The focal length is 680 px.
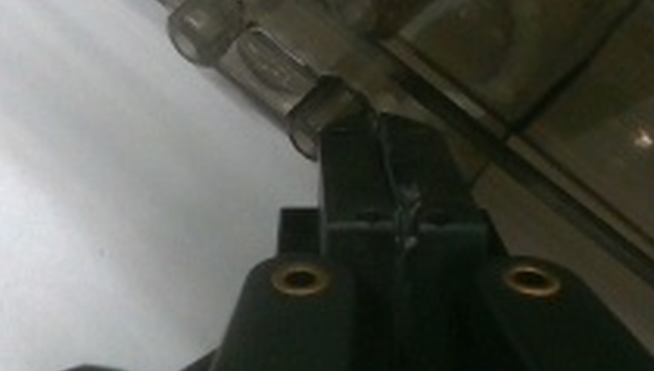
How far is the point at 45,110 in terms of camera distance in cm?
11.8

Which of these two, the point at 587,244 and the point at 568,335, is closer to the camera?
the point at 568,335

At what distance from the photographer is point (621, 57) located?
7.3 centimetres

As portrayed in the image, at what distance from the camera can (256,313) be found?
66 millimetres

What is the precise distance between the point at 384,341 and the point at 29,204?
6.8cm

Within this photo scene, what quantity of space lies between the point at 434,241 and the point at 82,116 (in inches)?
2.91

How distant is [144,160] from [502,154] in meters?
0.064

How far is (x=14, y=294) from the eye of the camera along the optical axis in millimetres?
107

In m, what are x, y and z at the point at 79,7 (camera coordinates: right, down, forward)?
(-0.048, -0.034, 0.126)

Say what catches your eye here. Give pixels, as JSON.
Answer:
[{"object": "clear latch", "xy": [272, 57]}]

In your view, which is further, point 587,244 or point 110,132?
point 110,132

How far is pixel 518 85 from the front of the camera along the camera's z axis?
3.36 inches

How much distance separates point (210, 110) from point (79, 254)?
3.4 cm

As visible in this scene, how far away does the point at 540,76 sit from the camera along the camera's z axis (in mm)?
82

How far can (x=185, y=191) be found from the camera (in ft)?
0.387

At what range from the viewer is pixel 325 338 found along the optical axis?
6.3cm

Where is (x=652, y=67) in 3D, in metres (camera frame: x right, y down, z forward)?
(0.034, -0.013, 0.072)
